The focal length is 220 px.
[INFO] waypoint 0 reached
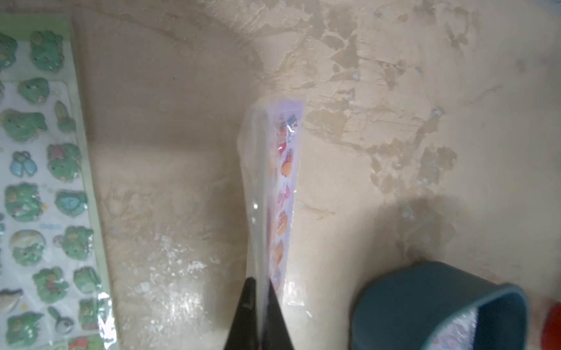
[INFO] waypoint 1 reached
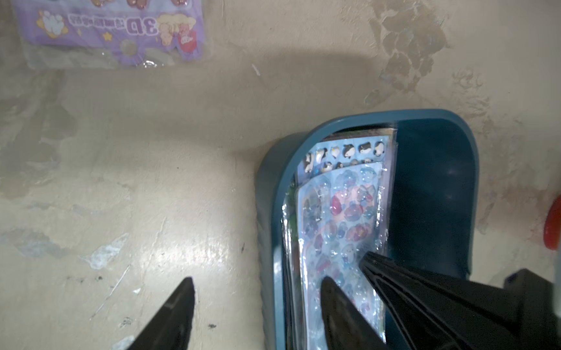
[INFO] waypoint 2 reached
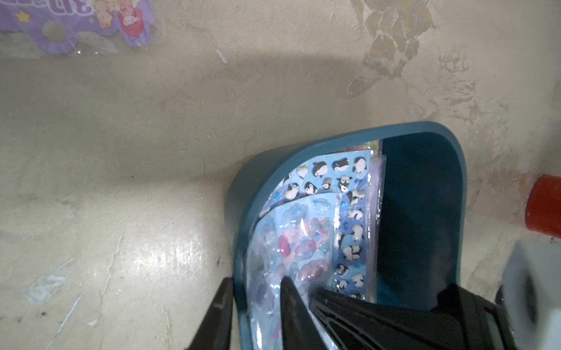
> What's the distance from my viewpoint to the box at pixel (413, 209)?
About 0.190 m
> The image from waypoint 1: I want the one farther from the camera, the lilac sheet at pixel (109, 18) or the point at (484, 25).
The point at (484, 25)
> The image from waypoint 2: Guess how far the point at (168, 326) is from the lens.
About 0.150 m
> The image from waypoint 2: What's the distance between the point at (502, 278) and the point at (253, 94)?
About 0.487 m
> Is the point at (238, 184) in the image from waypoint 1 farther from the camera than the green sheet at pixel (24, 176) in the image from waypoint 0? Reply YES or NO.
YES
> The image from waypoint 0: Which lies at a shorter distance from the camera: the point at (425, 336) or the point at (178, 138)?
The point at (178, 138)
